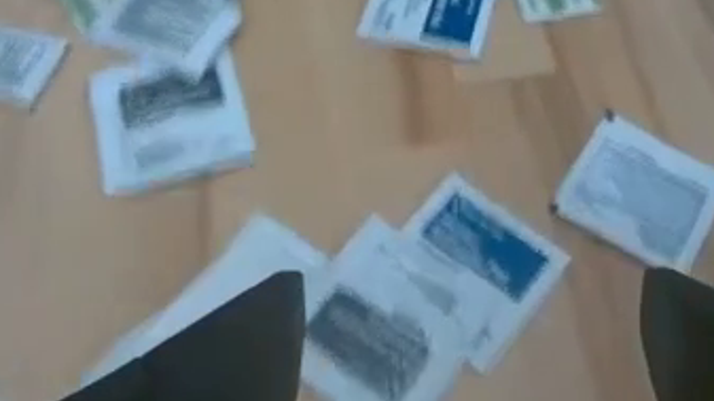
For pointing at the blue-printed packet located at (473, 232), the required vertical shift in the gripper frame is down.
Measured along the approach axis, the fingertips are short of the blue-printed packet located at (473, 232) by 113 millimetres.
